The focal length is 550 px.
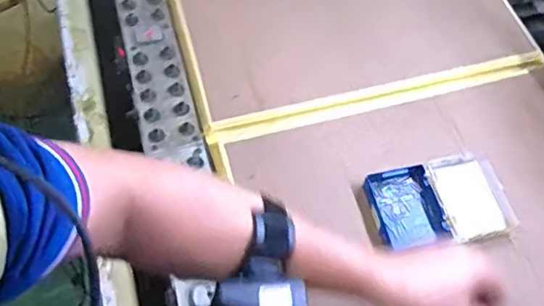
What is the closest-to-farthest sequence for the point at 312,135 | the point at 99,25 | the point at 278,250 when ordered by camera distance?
the point at 278,250 → the point at 312,135 → the point at 99,25

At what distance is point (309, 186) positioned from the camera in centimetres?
71.0

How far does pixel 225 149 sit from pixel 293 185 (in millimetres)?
105

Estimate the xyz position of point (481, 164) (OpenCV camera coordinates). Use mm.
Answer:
(277, 16, 722)

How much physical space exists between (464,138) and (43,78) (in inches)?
51.51

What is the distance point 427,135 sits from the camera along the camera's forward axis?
2.477 ft

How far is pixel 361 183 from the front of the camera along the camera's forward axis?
709 millimetres

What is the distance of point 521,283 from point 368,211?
196 mm

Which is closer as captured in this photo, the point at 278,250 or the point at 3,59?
the point at 278,250

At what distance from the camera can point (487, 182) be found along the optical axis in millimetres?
700

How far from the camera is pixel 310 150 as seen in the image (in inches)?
28.63

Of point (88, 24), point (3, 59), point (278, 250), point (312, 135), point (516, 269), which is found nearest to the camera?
point (278, 250)

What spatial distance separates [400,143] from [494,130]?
5.80 inches

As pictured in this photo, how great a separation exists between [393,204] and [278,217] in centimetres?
30.4

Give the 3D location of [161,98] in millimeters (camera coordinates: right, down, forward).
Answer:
(-158, -77, 780)

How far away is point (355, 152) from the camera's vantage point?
0.73 metres

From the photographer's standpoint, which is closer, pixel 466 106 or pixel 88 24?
pixel 466 106

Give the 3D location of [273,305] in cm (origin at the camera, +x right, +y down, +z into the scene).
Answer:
(0.1, 11.2, 40.2)

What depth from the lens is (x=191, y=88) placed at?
778 mm

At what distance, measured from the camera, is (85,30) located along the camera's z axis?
0.93 metres

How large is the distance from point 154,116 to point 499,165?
48.5 centimetres

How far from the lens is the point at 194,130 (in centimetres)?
75.7

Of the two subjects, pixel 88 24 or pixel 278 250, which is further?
pixel 88 24
